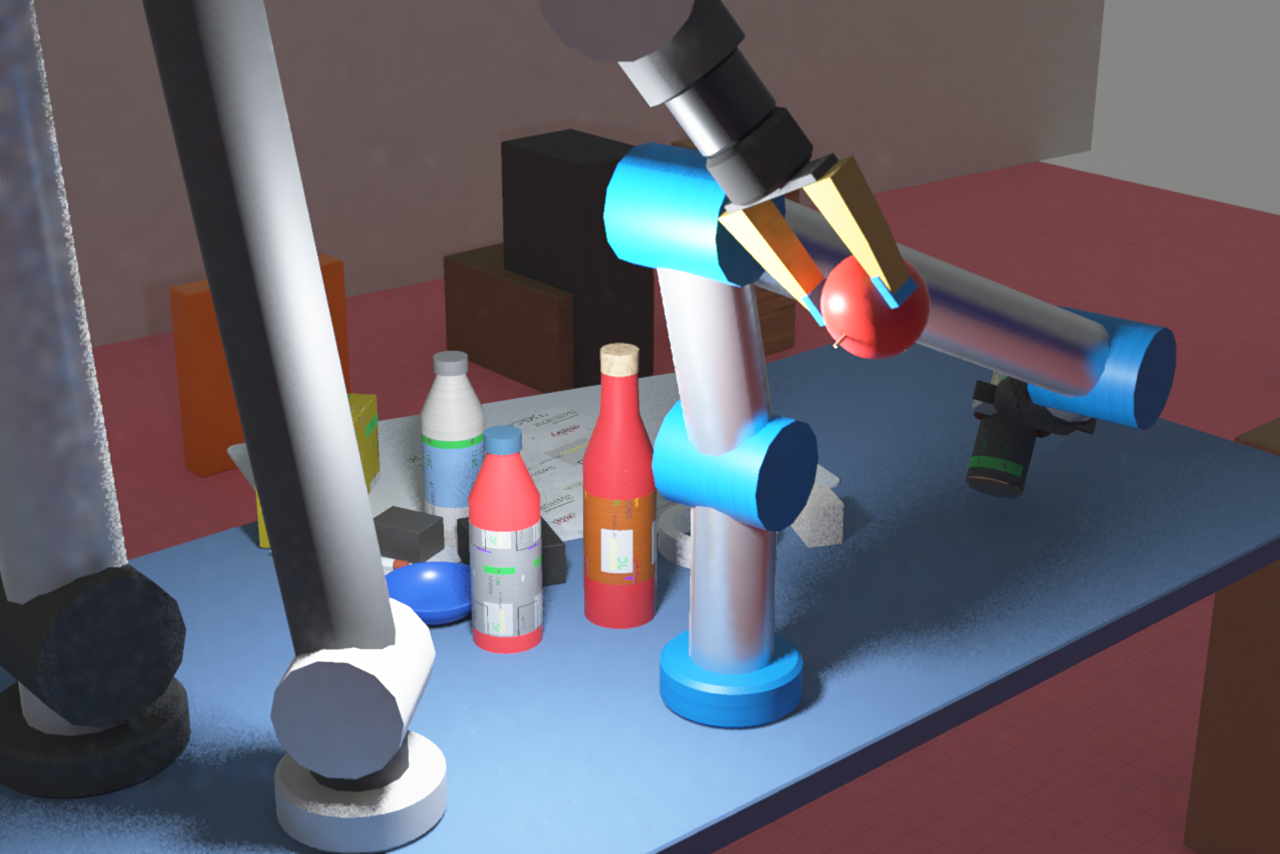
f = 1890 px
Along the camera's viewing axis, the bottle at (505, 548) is 1.47 metres out.
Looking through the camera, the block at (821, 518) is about 1.69 metres away.
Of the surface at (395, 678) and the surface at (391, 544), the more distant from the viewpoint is the surface at (391, 544).
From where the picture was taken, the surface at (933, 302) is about 1.35 metres away.
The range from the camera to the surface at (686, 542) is 1.65 metres.
